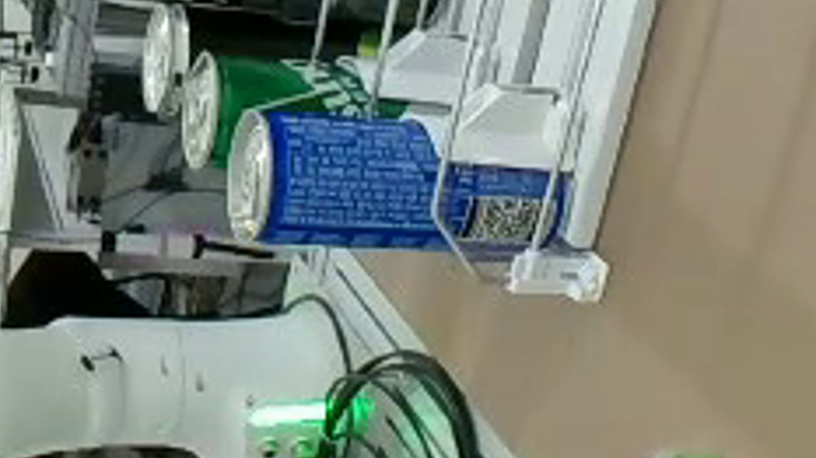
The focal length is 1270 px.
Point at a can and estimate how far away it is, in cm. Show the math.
Position in the image: (316, 176)
Endpoints: (228, 174), (567, 191)
Size in the image = √((567 - 228)² + (191 - 174)²) = 339 px
Physical size ≈ 13.9 cm
Distance = focal length × physical size / size in the image = 1270 × 13.9 / 339 = 52.1 cm
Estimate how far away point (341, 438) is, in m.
1.063
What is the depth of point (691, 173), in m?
0.467
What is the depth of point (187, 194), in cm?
375.0
